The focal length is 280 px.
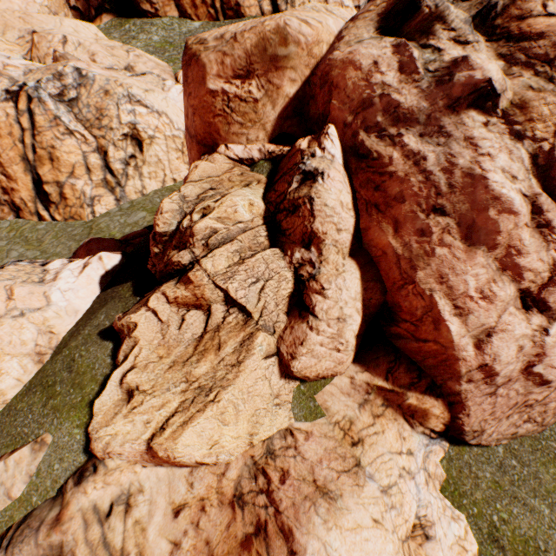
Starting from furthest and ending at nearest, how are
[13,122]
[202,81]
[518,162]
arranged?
[13,122] > [202,81] > [518,162]

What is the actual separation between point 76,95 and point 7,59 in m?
4.95

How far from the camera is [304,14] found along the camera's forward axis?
6.43 metres

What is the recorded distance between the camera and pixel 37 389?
21.4 ft

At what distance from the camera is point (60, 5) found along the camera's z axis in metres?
37.7

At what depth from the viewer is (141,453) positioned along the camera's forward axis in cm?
540

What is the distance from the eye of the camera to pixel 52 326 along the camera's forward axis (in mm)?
7578

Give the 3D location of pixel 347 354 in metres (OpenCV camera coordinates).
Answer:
(1.46, 1.62, 5.87)

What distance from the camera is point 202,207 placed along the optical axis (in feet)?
20.1

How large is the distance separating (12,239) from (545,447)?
25258 mm

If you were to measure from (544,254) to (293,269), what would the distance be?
4.45m

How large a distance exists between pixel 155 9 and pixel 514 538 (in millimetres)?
65850

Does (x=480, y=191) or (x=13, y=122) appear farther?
(x=13, y=122)

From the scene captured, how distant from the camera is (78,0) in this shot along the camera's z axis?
158 ft

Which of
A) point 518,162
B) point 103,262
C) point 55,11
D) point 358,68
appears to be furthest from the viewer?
point 55,11

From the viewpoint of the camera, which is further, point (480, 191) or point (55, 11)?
point (55, 11)

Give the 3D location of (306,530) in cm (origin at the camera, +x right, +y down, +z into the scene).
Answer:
(42, 375, 413)

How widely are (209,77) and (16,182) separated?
18697mm

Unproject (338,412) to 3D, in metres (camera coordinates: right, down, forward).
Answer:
(1.28, 2.85, 5.91)

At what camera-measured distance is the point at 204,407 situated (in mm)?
5422

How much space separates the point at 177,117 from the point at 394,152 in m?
20.5

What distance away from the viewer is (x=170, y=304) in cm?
621

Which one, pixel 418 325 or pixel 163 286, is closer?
pixel 418 325
